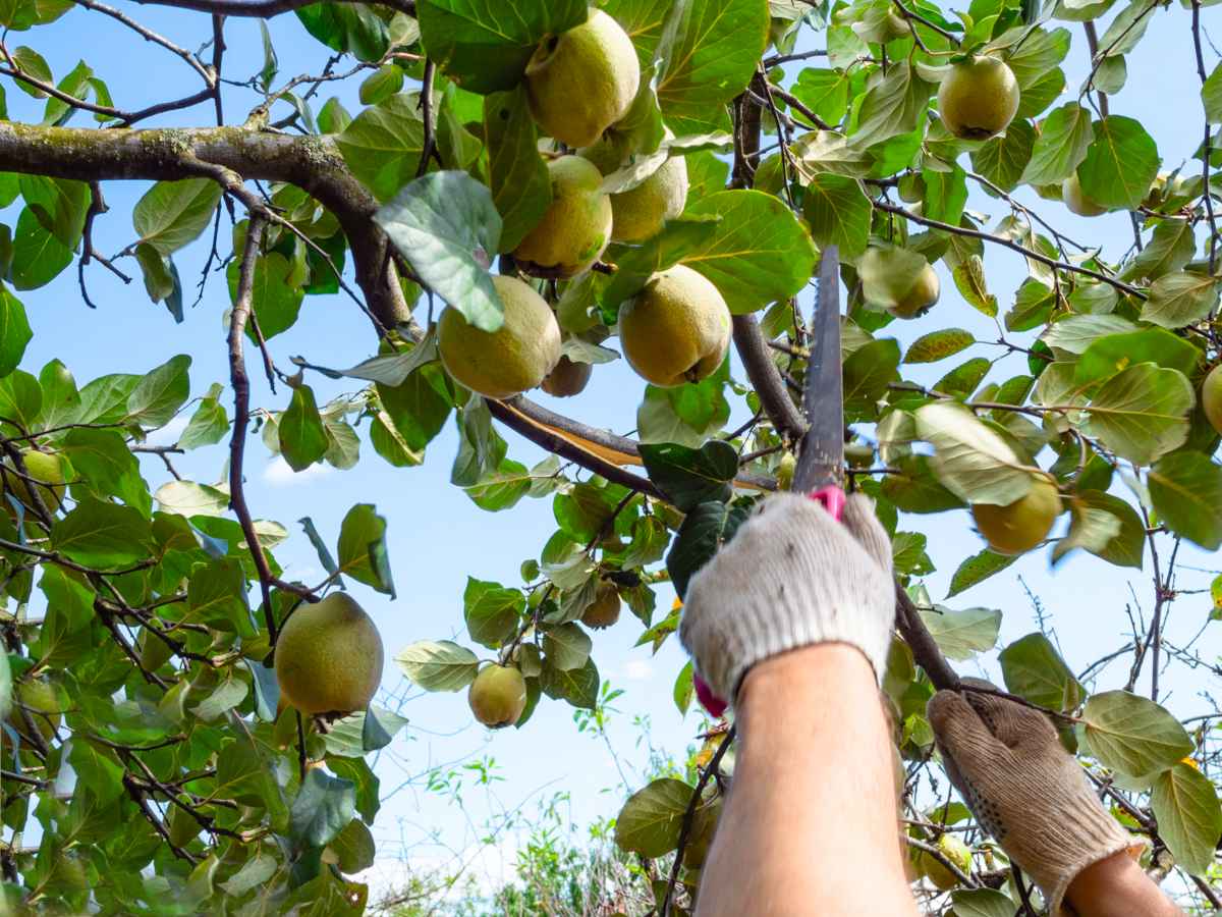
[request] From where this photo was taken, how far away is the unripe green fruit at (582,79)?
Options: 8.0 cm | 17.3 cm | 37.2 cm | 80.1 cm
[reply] 80.1 cm
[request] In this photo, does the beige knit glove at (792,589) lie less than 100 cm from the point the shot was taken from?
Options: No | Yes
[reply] Yes
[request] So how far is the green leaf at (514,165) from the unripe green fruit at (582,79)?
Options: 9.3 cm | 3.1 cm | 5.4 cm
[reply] 5.4 cm
